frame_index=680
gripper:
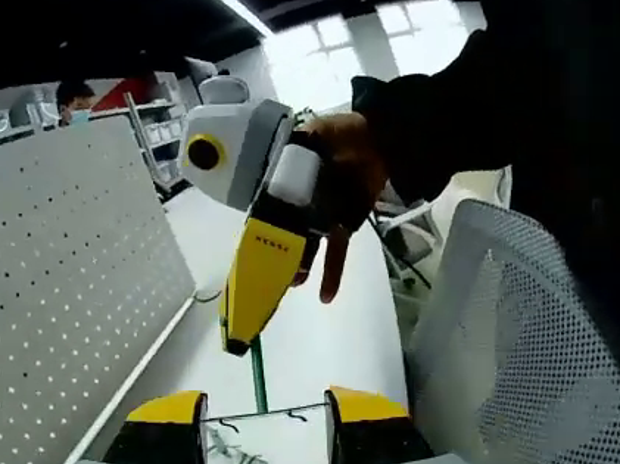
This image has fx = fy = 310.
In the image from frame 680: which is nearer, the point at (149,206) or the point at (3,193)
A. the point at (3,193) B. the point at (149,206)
A. the point at (3,193)
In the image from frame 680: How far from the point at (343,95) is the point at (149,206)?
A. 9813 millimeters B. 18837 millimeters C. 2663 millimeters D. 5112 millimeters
D. 5112 millimeters
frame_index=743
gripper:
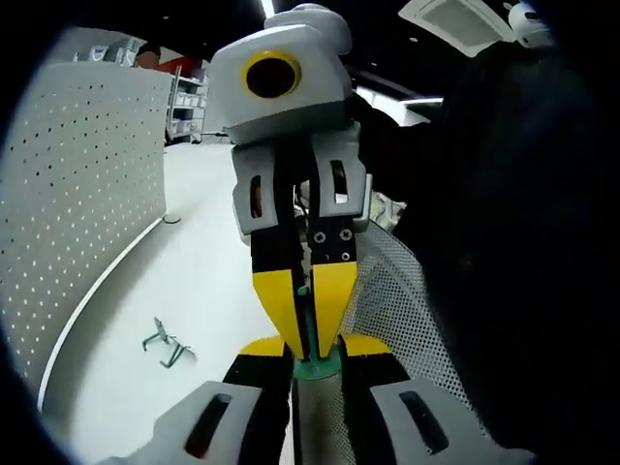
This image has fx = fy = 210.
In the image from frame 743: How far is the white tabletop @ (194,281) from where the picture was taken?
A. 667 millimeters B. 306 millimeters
B. 306 millimeters
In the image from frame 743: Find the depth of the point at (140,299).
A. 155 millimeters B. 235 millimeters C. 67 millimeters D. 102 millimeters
B. 235 millimeters
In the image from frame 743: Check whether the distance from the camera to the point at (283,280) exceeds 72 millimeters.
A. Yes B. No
A. Yes
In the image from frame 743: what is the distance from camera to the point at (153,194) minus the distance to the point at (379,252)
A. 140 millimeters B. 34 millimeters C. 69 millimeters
A. 140 millimeters
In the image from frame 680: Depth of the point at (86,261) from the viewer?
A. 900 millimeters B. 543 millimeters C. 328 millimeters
C. 328 millimeters
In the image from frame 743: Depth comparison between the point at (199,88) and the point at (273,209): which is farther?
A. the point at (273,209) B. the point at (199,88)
B. the point at (199,88)
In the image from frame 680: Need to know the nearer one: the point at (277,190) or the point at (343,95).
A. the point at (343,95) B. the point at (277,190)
B. the point at (277,190)
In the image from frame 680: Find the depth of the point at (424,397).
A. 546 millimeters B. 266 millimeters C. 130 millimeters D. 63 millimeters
B. 266 millimeters
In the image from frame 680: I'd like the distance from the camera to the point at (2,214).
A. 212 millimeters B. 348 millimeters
A. 212 millimeters
